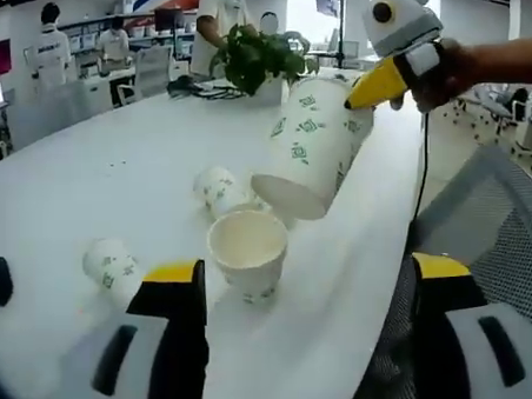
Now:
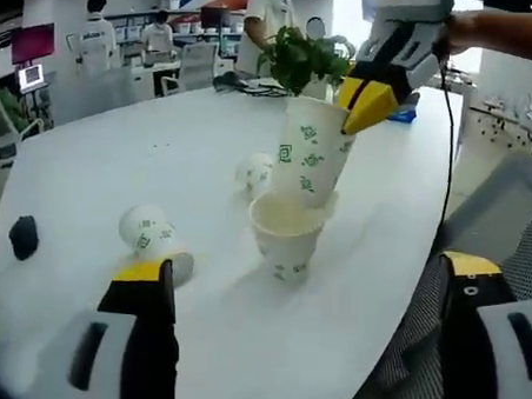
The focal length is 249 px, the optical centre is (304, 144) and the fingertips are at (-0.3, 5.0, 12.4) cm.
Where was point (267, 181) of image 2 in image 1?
[226, 199]
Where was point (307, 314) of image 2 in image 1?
[283, 337]
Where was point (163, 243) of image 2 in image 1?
[126, 281]
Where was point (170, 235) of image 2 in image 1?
[132, 271]
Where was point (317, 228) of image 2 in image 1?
[281, 254]
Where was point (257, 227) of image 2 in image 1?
[216, 258]
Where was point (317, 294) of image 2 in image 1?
[290, 315]
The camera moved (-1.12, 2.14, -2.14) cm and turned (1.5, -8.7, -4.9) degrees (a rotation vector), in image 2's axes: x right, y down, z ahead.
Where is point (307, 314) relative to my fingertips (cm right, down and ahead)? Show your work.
In image 1: (283, 337)
Lens distortion: too large to triangulate
Estimated depth ≈ 21.1 cm
Right of the camera ≈ 0.4 cm
Down from the camera ≈ 17.4 cm
Offset = (right, down, depth) - fingertips = (0.4, 17.4, 21.1) - (-0.3, 5.0, 12.4) = (0.7, 12.4, 8.7) cm
Between the fingers? no
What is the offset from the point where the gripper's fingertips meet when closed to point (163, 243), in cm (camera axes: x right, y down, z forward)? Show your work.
In image 1: (126, 281)
Lens distortion: too large to triangulate
Estimated depth ≈ 21.4 cm
Right of the camera ≈ -14.6 cm
Down from the camera ≈ 10.3 cm
Offset = (right, down, depth) - fingertips = (-14.6, 10.3, 21.4) - (-0.3, 5.0, 12.4) = (-14.3, 5.3, 9.0) cm
Between the fingers? no
